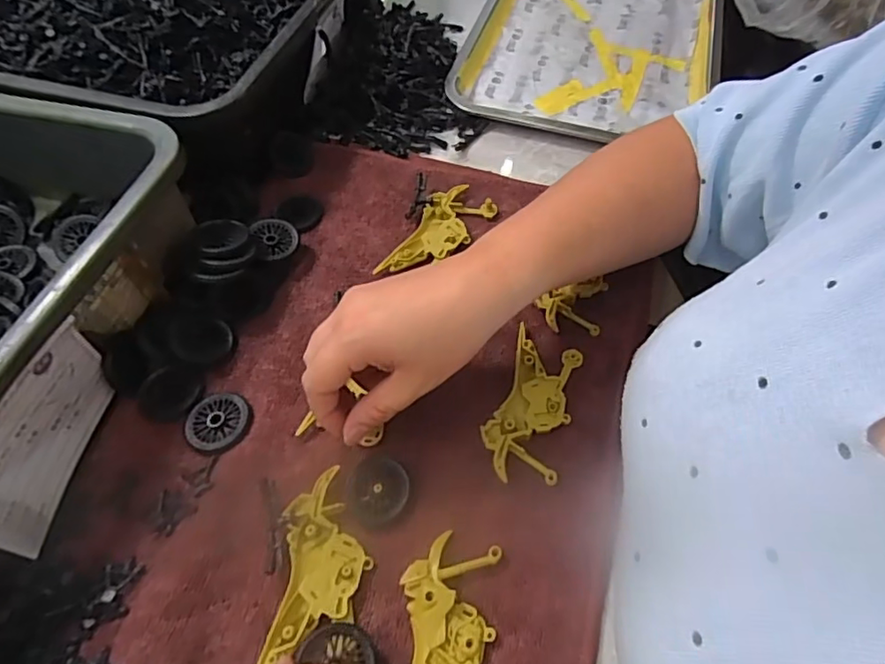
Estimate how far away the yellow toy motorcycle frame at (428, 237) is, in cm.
44.9
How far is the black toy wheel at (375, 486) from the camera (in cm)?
33.2
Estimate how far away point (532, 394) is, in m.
0.362
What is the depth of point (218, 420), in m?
0.349
